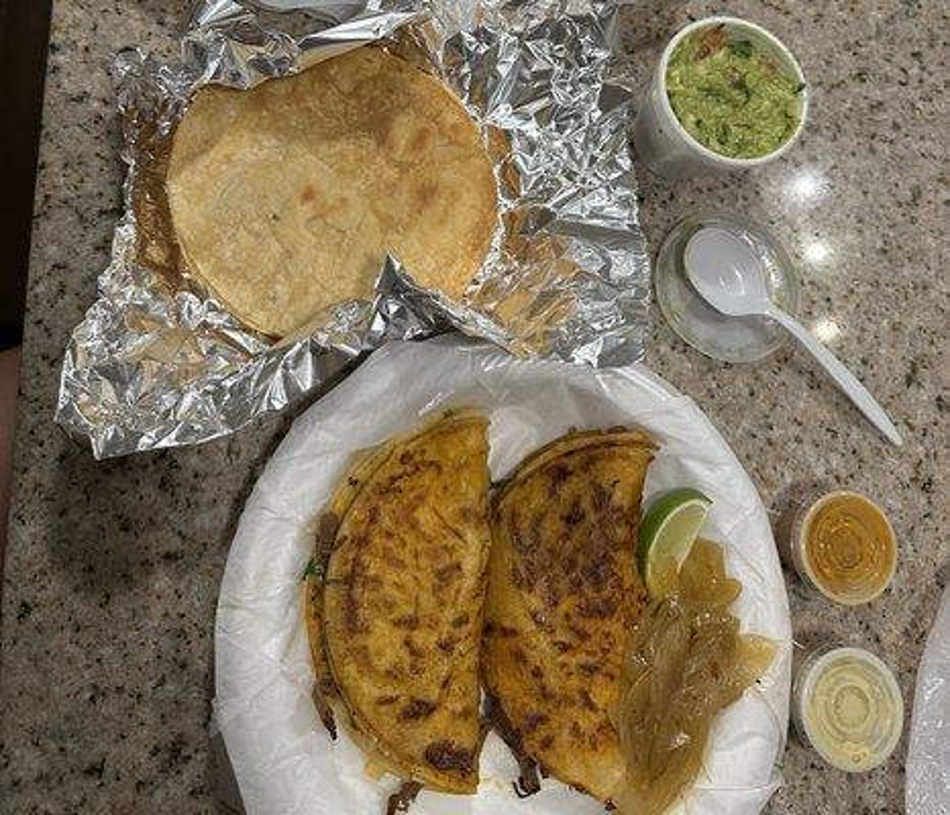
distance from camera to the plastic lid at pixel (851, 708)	65.7 cm
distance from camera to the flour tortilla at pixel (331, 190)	61.8 cm
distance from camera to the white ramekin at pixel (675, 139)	64.3 cm
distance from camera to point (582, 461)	64.0 cm
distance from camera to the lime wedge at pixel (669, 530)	64.3 cm
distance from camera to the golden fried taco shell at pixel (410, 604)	61.3 cm
